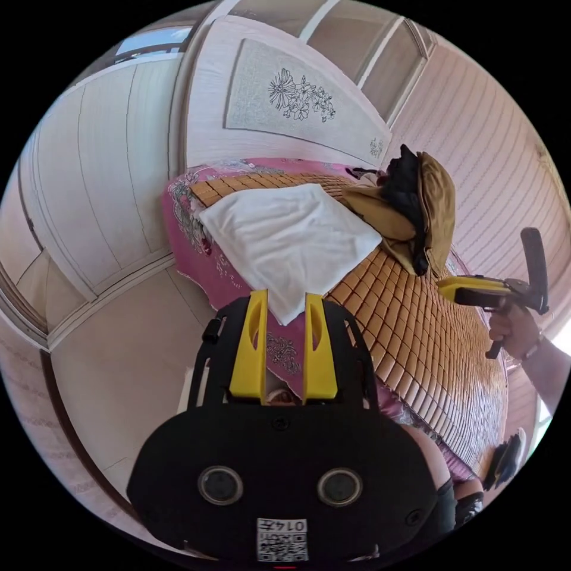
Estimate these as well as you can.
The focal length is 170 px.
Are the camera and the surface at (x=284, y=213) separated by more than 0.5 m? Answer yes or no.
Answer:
No.
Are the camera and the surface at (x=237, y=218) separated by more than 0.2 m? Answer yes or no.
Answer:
Yes.
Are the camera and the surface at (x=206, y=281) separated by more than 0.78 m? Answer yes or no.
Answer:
No.
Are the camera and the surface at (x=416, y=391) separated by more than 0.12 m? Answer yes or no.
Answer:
Yes.
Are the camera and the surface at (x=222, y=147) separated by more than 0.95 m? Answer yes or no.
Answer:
No.
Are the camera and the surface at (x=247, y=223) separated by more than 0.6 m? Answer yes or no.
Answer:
No.
